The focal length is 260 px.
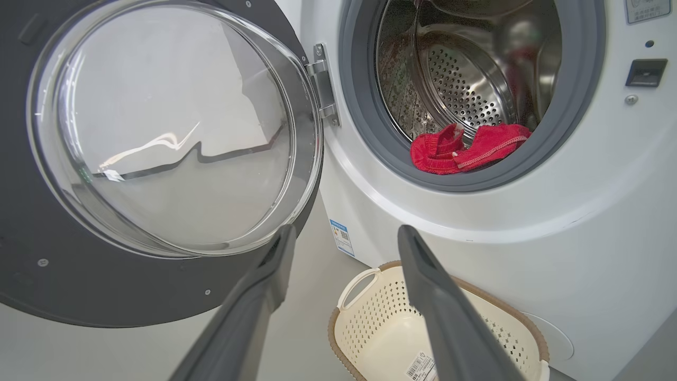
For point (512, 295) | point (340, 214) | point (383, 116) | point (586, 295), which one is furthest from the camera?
point (340, 214)

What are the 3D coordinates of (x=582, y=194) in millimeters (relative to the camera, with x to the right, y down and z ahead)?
(264, 7, 264)

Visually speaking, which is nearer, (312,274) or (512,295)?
(512,295)

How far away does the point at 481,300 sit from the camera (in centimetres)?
40.5

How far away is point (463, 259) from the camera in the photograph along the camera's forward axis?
409mm

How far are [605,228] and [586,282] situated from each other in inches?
3.22

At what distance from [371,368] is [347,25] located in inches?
22.76

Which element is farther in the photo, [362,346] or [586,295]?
[362,346]

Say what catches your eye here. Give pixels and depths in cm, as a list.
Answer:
- metal hinge (322, 80): 45.1 cm
- basket (370, 328): 50.5 cm

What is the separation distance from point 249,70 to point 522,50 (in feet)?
1.731

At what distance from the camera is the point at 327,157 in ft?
1.807

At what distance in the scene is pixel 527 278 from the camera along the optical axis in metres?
0.342

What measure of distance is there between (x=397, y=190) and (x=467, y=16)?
0.395 meters

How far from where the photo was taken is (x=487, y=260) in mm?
378

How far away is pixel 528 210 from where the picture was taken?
316mm

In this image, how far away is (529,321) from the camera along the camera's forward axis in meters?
0.351

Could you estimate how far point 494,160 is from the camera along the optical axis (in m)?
0.359

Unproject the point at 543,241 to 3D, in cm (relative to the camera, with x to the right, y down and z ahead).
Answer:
(25.2, 6.3, 30.3)
